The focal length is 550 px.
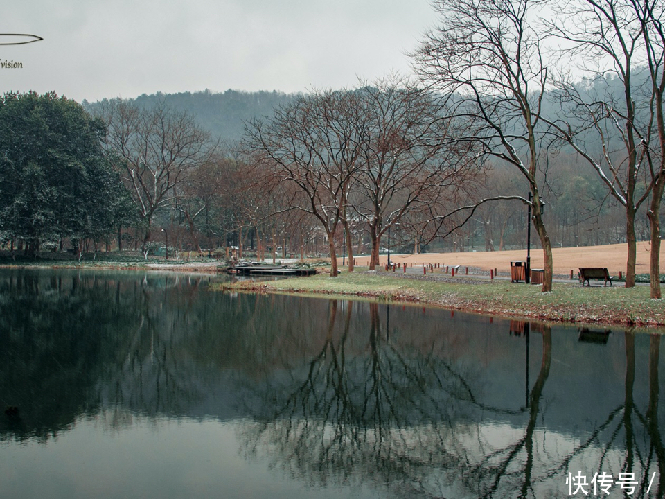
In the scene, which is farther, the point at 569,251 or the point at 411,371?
the point at 569,251

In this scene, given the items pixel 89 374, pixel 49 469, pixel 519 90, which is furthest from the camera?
pixel 519 90

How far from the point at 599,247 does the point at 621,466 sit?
217 ft

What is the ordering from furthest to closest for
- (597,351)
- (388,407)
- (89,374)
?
1. (597,351)
2. (89,374)
3. (388,407)

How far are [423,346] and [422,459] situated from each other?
805 centimetres

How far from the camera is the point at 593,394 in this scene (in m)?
10.2

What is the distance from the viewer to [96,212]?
6424 centimetres

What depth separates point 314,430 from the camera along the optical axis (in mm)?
8537

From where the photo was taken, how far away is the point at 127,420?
9.10 metres

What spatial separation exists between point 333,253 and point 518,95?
20119 millimetres

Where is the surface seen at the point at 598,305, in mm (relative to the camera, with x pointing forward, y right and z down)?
(20368, 9988, 2090)

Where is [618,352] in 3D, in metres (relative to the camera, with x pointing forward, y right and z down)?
(14.06, 7.40, 2.66)

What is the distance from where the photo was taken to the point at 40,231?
5981 centimetres

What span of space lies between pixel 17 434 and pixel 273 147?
3434 cm

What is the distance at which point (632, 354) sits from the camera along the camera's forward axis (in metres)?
13.7

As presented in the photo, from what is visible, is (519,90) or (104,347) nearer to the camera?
(104,347)

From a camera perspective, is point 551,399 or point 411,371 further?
point 411,371

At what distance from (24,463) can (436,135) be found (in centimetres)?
2027

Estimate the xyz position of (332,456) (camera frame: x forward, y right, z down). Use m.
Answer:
(7.55, 0.00, 2.83)

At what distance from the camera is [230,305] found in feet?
83.6

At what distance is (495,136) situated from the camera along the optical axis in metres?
22.6

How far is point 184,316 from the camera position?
2162 centimetres

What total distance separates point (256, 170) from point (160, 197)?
27895mm
